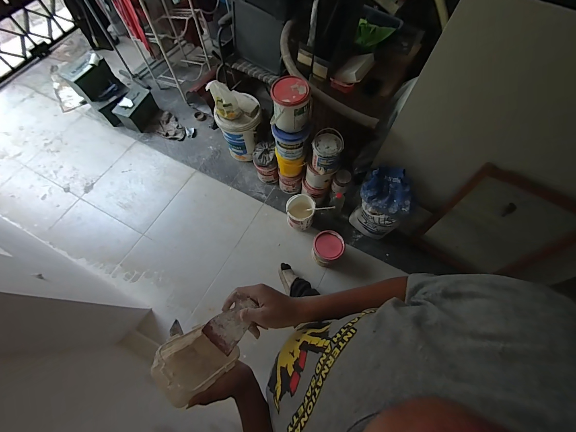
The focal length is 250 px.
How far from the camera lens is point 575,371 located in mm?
162

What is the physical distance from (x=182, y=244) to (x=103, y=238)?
1.829 ft

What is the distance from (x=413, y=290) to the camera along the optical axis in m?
0.394

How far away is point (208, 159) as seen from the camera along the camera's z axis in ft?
6.377

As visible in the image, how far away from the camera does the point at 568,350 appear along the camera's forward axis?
169mm

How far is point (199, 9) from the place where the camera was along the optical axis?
84.04 inches

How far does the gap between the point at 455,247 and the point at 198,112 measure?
218.8 cm

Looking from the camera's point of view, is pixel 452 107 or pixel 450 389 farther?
pixel 452 107

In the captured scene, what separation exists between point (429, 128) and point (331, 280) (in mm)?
974

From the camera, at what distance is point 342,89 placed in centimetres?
123.4

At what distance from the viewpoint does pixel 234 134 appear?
5.522ft

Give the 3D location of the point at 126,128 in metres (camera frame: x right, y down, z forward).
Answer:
(-1.311, -0.707, 2.031)

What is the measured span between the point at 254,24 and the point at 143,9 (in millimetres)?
697

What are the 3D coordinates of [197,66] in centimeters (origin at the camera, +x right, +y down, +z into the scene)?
(-83.7, -138.9, 231.9)

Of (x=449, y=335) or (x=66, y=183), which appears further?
(x=66, y=183)

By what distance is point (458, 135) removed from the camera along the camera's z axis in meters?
1.170

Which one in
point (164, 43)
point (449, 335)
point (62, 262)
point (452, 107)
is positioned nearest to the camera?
point (449, 335)

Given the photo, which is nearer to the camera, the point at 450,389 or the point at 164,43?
the point at 450,389

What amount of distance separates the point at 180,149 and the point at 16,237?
1098 millimetres

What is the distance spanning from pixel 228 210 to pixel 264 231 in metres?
0.295

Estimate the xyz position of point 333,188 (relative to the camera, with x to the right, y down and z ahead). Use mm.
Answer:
(276, -164, 1512)

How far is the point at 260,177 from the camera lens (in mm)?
1866

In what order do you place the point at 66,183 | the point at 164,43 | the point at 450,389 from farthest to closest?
the point at 164,43 → the point at 66,183 → the point at 450,389
